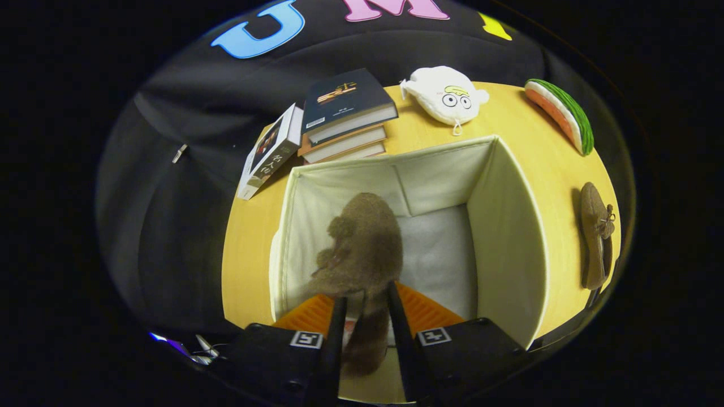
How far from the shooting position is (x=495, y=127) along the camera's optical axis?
302mm

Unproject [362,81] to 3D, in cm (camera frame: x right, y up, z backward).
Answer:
(-0.7, 31.1, -29.9)

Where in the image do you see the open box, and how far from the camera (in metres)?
(503, 226), 0.131 metres

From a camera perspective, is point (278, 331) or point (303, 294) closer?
point (278, 331)

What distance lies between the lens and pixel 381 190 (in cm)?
18.9

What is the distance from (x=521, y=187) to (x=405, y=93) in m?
0.339

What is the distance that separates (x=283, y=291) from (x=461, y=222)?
0.243 m

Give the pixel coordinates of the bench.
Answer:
[249, 226]

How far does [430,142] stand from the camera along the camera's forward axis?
13.07 inches

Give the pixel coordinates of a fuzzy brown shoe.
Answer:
[362,243]

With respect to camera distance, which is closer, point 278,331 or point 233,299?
point 278,331

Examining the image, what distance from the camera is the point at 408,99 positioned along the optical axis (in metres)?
0.402

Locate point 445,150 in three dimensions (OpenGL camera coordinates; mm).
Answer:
(64, 56, -132)

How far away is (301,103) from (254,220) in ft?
1.648

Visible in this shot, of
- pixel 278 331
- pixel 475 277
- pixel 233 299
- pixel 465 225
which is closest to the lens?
pixel 278 331

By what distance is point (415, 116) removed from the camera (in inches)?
14.54

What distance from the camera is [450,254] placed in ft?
0.773

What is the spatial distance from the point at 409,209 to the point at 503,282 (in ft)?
0.523

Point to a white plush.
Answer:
[444, 96]

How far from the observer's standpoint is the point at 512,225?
0.375 ft

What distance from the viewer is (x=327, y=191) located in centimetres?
18.5
